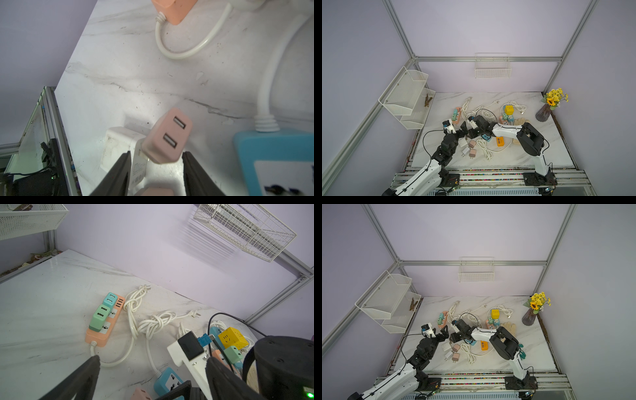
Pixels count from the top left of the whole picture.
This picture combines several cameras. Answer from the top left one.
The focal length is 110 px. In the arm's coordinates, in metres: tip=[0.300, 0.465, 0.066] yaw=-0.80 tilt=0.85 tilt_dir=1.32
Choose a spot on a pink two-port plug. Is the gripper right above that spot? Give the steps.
Pink two-port plug: at (167, 139)
Going straight down, the gripper lands at: (155, 158)
Gap right in the picture ≈ 0.013 m
Gap up in the picture ≈ 0.016 m
Picture right, in the arm's axes = (cos(yaw), sin(yaw)) = (cos(-0.80), sin(-0.80)) = (0.697, -0.717)
Picture up, in the arm's axes = (-sin(yaw), cos(yaw)) = (0.717, 0.697)
Move = gap right × picture right + gap up × picture up = 0.013 × (0.697, -0.717) + 0.016 × (0.717, 0.697) = (0.021, 0.002) m
Goal = tip + move = (0.300, 0.465) + (0.021, 0.002) = (0.321, 0.467) m
Distance to move = √(0.021² + 0.002²) = 0.021 m
Lined up (within 0.02 m)? 0.021 ≥ 0.02, so no
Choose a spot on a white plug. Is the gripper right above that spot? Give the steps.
White plug: at (122, 141)
Going straight down, the gripper lands at: (155, 158)
Gap right in the picture ≈ -0.057 m
Gap up in the picture ≈ 0.008 m
Picture right, in the arm's axes = (cos(yaw), sin(yaw)) = (cos(-0.80), sin(-0.80)) = (0.697, -0.717)
Picture up, in the arm's axes = (-sin(yaw), cos(yaw)) = (0.717, 0.697)
Move = gap right × picture right + gap up × picture up = -0.057 × (0.697, -0.717) + 0.008 × (0.717, 0.697) = (-0.034, 0.046) m
Goal = tip + move = (0.300, 0.465) + (-0.034, 0.046) = (0.266, 0.511) m
Distance to move = √((-0.034)² + 0.046²) = 0.057 m
Lined up (within 0.02 m)? 0.057 ≥ 0.02, so no
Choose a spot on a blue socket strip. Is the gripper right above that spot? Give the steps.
Blue socket strip: at (275, 156)
Going straight down, the gripper lands at: (155, 158)
Gap right in the picture ≈ 0.080 m
Gap up in the picture ≈ 0.009 m
Picture right, in the arm's axes = (cos(yaw), sin(yaw)) = (cos(-0.80), sin(-0.80)) = (0.697, -0.717)
Picture up, in the arm's axes = (-sin(yaw), cos(yaw)) = (0.717, 0.697)
Move = gap right × picture right + gap up × picture up = 0.080 × (0.697, -0.717) + 0.009 × (0.717, 0.697) = (0.062, -0.051) m
Goal = tip + move = (0.300, 0.465) + (0.062, -0.051) = (0.362, 0.414) m
Distance to move = √(0.062² + (-0.051)²) = 0.080 m
Lined up (within 0.02 m)? 0.080 ≥ 0.02, so no
